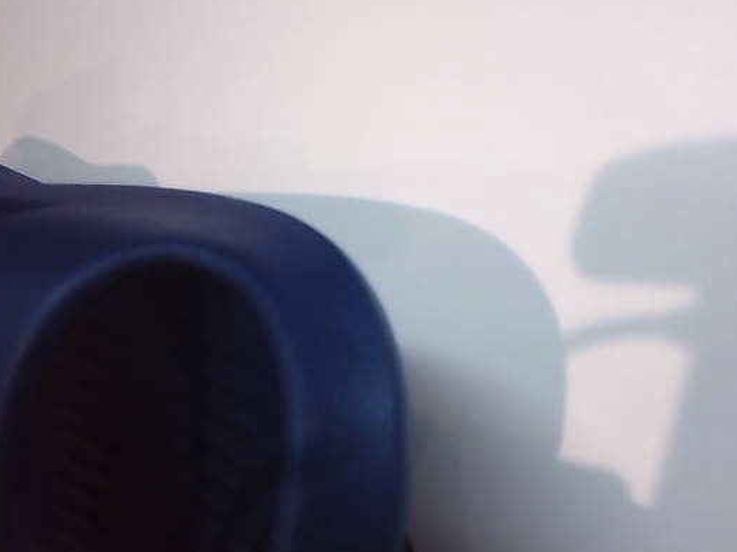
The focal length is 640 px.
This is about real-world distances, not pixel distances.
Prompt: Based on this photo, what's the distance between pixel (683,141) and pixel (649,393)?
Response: ~1.9 inches

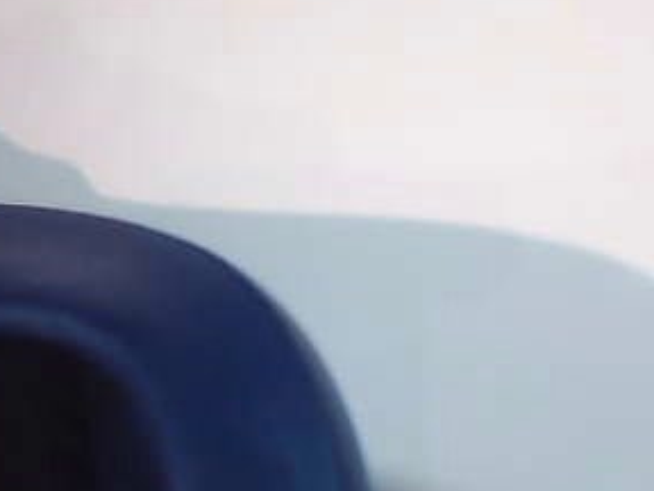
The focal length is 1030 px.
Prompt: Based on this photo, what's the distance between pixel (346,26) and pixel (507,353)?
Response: ~3.5 inches

